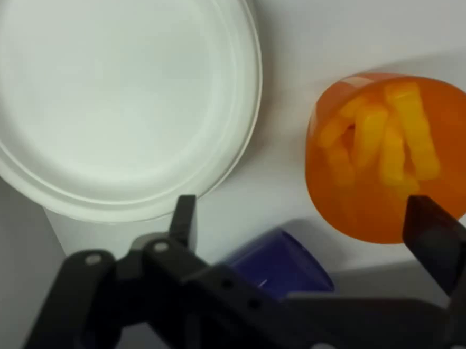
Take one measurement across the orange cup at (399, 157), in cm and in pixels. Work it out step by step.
Actual size ≈ 8.4 cm
Edge pixels: (392, 243), (406, 75)
Apparent size = sqrt((406 - 392)^2 + (243 - 75)^2) = 169 px
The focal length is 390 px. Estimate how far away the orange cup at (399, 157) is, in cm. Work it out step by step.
Distance = focal length * actual size / apparent size = 390 * 8.4 / 169 = 19.4 cm
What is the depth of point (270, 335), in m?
0.07
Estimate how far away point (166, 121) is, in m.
0.23
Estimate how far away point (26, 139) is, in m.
0.24
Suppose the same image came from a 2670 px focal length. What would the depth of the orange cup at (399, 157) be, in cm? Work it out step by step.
Distance = focal length * actual size / apparent size = 2670 * 8.4 / 169 = 132.7 cm
